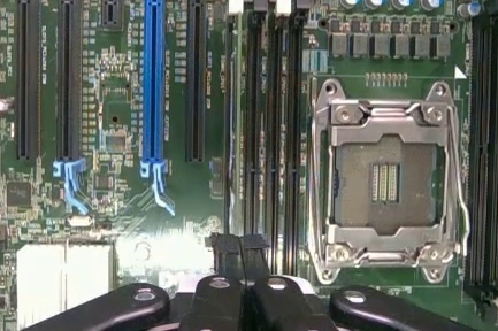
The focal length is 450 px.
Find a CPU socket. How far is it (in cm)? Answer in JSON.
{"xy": [385, 205], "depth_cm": 22.8}
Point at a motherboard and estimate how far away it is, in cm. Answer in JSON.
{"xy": [314, 72], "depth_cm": 22.8}
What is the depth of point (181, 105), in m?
0.227
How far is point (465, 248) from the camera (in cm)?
22.6
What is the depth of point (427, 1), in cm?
22.2
